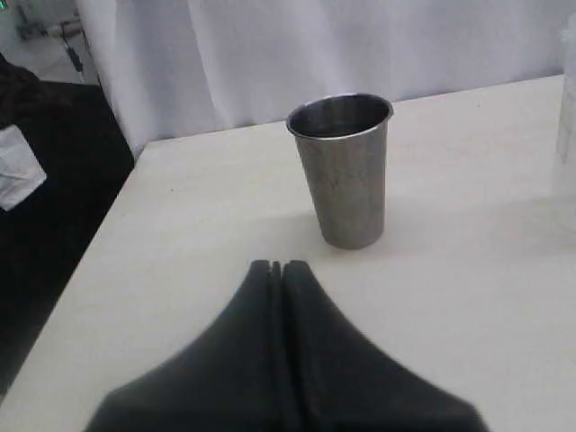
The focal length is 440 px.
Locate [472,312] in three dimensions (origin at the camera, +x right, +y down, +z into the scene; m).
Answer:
(0.136, 0.085, 0.325)

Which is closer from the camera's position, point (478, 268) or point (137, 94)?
point (478, 268)

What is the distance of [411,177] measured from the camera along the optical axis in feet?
1.586

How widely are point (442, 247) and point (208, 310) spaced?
0.209 metres

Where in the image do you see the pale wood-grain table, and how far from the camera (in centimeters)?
[468,298], 33.7 centimeters

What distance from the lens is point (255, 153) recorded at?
607 mm

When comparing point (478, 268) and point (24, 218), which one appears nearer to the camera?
point (478, 268)

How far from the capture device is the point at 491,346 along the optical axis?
0.301 meters

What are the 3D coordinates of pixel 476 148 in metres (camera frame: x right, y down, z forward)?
(0.217, -0.054, 0.507)

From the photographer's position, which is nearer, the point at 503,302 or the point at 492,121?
the point at 503,302

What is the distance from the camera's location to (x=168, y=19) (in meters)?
0.594

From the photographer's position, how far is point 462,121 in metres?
0.563

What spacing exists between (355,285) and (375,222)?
0.064 meters

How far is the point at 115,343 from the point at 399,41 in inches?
20.18

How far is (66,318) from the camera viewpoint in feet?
1.335

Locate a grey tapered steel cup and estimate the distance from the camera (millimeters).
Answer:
[342, 172], 355 millimeters

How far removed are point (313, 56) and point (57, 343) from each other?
0.468 metres

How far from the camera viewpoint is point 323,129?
0.415 meters

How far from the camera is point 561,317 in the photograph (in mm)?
308
